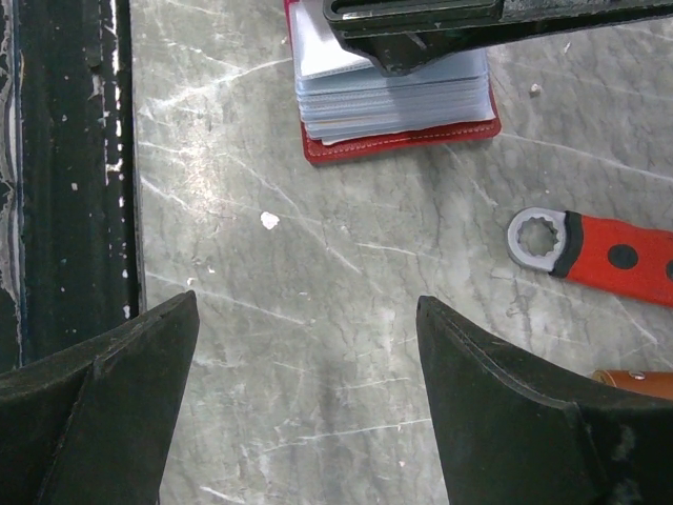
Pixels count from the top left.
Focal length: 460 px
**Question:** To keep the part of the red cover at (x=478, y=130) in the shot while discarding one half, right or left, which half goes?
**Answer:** left

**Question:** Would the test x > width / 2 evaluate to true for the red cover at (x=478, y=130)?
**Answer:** yes

